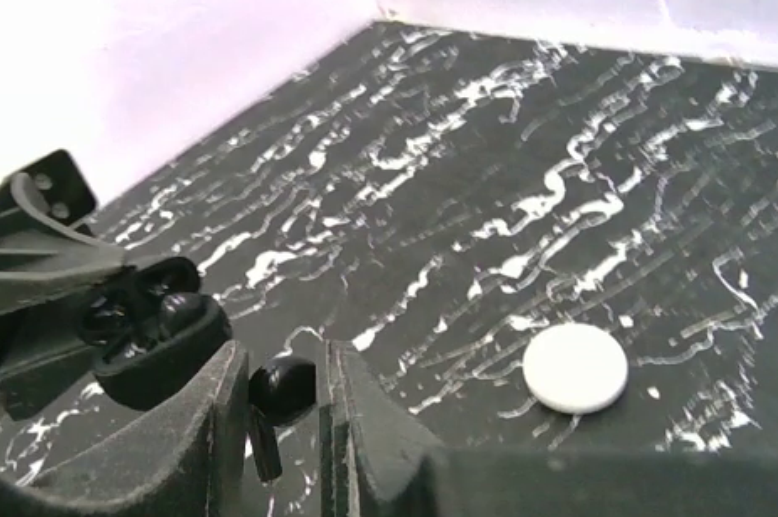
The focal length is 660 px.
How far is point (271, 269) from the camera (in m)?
0.50
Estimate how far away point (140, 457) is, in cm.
7.9
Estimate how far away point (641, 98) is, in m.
0.50
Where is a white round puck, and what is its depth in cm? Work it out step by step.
Position in the image: (575, 365)
Opposite edges: (523, 369), (627, 369)
Size in pixels = 627 - 523 = 104 px
Actual size ≈ 4.9 cm
Depth = focal length × actual size / size in pixels = 660 × 4.9 / 104 = 31.1 cm
